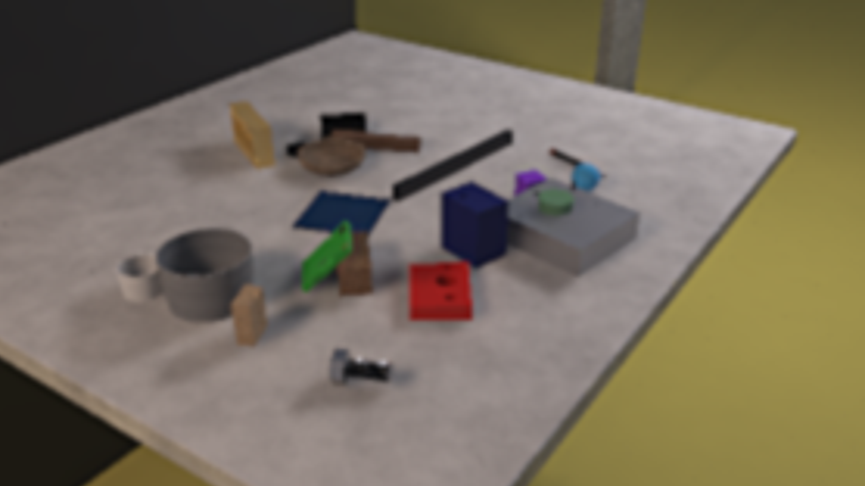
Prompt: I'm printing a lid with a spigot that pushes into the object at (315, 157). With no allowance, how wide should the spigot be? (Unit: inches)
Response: 3 inches

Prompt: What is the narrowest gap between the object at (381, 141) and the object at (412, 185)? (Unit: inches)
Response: 3 inches

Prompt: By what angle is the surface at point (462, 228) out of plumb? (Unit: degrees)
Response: 0°

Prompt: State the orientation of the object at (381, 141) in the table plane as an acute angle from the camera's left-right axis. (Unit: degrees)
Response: 9°

